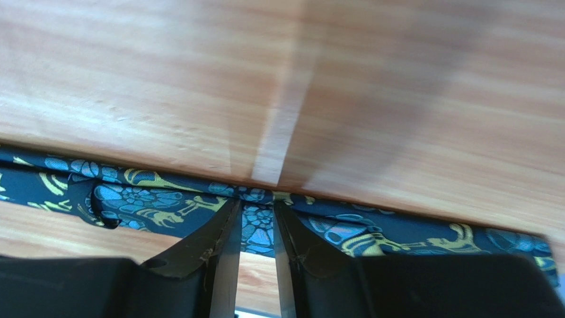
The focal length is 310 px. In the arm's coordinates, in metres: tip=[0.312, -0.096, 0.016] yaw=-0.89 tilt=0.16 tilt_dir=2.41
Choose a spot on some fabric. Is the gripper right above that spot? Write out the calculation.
Fabric: pixel (141, 199)
Going straight down, the gripper lands at: (257, 204)
Error right in the picture ≈ -0.058 m
Error up in the picture ≈ 0.000 m
Picture right, in the arm's axes = (cos(yaw), sin(yaw)) = (cos(-0.89), sin(-0.89)) = (0.629, -0.777)
Picture up, in the arm's axes = (-sin(yaw), cos(yaw)) = (0.777, 0.629)
Move = error right × picture right + error up × picture up = -0.058 × (0.629, -0.777) + 0.000 × (0.777, 0.629) = (-0.036, 0.045) m
New position = tip + move = (0.312, -0.096) + (-0.036, 0.045) = (0.276, -0.051) m
Distance to move = √((-0.036)² + 0.045²) = 0.058 m
Lined up (within 0.02 m)? 0.058 ≥ 0.02, so no
